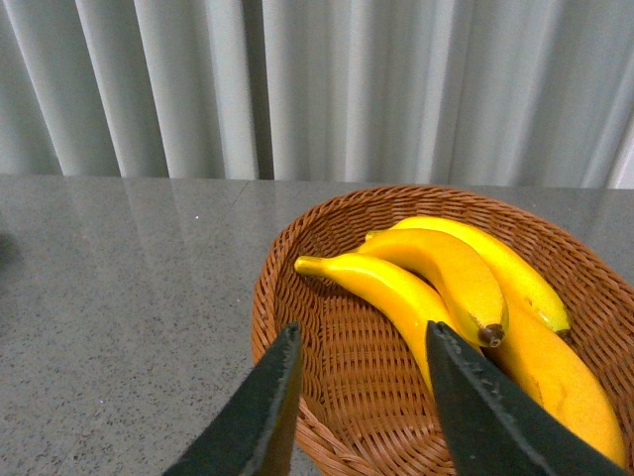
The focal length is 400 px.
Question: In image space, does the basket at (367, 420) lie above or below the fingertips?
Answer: below

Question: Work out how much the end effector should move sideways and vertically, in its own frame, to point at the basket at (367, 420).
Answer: right 2.3 centimetres and down 15.0 centimetres

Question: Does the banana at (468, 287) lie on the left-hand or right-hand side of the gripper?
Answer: right

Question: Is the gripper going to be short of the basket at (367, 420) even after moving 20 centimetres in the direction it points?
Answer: no

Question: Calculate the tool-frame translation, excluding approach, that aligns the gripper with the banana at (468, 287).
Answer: right 8.8 centimetres and down 8.0 centimetres

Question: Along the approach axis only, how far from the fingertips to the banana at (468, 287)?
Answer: 12.8 centimetres

